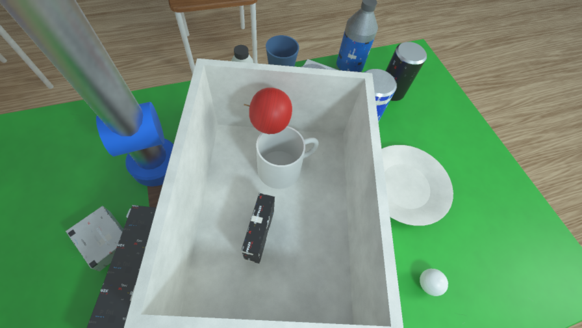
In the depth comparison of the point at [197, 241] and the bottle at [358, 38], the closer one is the point at [197, 241].
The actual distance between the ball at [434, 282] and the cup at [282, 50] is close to 56.1 cm.
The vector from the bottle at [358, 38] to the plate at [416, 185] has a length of 33.3 cm.
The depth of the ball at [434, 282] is 48.6 cm.
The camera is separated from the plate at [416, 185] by 61.0 cm.
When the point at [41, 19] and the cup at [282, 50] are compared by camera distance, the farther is the cup at [282, 50].
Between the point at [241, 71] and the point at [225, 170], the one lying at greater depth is the point at [225, 170].
